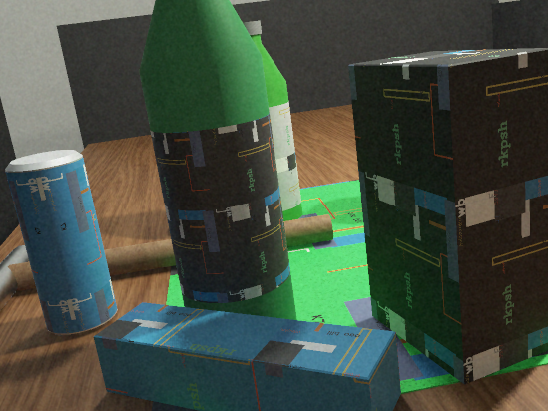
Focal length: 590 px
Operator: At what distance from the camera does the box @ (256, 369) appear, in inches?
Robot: 12.1 in
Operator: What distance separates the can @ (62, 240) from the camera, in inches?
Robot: 16.8 in
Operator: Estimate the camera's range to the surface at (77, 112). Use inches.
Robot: 54.8 in
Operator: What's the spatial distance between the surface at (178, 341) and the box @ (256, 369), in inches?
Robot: 2.1 in
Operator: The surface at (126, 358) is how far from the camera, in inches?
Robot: 13.8 in
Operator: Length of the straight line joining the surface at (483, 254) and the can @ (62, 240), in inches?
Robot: 11.3 in
